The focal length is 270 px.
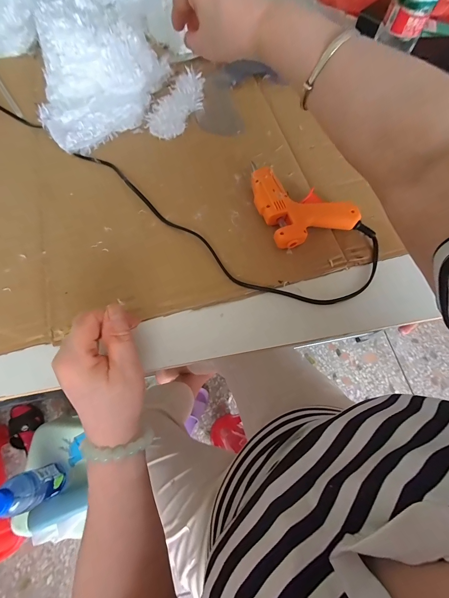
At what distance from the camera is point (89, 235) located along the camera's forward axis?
33.1 cm

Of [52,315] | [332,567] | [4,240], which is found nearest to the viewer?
[332,567]

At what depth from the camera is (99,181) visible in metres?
0.36

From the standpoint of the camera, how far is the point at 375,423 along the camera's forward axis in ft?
0.68

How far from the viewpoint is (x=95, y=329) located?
0.22 m

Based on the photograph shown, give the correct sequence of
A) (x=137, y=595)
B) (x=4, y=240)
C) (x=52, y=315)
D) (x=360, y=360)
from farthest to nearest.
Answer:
1. (x=360, y=360)
2. (x=4, y=240)
3. (x=52, y=315)
4. (x=137, y=595)

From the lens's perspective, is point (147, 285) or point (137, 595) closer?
point (137, 595)

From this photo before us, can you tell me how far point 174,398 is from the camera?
2.053 ft

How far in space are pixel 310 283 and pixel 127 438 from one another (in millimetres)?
247

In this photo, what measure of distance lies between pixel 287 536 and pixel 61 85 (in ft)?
1.91

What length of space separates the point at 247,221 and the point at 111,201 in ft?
0.57

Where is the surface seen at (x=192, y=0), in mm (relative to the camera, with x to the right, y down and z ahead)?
(-30, -285, 261)

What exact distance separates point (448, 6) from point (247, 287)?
2.429 ft

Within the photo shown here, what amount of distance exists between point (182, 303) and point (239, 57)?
0.848ft

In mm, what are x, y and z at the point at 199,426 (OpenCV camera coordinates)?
(-89, 450, 970)

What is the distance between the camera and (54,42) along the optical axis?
1.182 ft

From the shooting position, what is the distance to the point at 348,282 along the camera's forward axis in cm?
33.2

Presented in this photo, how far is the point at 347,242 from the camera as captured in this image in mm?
343

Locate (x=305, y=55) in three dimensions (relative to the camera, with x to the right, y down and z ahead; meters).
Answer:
(0.068, -0.203, 0.228)

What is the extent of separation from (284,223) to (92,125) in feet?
0.99

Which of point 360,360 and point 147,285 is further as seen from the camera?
point 360,360

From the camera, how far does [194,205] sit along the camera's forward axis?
354 mm

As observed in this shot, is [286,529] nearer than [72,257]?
Yes
